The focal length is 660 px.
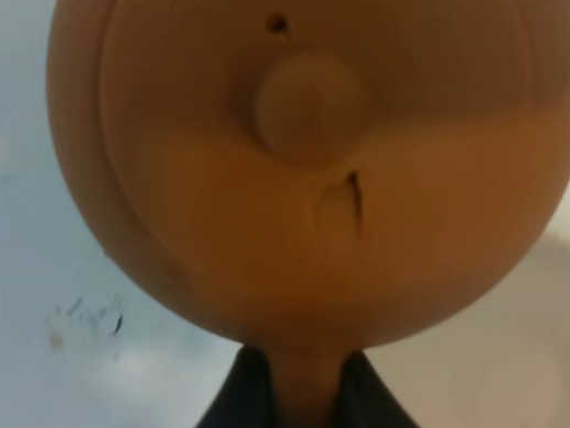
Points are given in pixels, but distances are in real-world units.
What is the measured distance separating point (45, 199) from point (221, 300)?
0.566ft

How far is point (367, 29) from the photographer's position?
81 mm

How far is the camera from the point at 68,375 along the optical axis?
0.254 meters

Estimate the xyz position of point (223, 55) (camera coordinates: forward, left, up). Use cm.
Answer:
(8.3, 0.8, 2.0)

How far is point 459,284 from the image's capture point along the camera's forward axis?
0.097 metres

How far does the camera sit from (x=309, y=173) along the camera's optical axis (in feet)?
0.280

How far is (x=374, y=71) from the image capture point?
0.083 meters

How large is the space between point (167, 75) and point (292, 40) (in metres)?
0.016

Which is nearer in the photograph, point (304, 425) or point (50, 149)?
point (304, 425)

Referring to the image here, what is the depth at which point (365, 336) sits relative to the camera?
0.098 m

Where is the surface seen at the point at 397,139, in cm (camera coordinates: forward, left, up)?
(8.5, -1.4, 0.9)

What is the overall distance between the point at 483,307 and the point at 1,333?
0.587 ft

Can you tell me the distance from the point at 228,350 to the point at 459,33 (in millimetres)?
185

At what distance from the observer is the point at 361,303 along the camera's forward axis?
93mm

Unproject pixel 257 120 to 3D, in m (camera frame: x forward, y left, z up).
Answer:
(0.084, 0.004, 0.012)

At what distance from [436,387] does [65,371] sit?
0.454 ft

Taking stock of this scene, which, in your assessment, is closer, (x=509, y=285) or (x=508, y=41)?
(x=508, y=41)

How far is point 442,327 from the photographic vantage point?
9.35 inches

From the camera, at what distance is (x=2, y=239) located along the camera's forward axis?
251 mm

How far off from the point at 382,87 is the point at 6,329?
0.217m

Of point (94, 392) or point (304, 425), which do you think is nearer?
point (304, 425)
